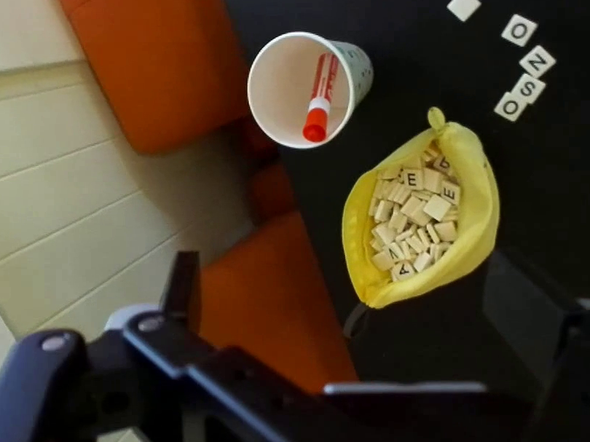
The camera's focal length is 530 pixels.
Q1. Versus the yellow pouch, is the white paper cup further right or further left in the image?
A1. left

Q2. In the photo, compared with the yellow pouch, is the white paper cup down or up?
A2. up

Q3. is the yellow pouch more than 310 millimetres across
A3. no

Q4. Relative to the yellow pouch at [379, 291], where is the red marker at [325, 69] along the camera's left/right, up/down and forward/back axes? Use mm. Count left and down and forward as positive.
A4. +58, -197, -45

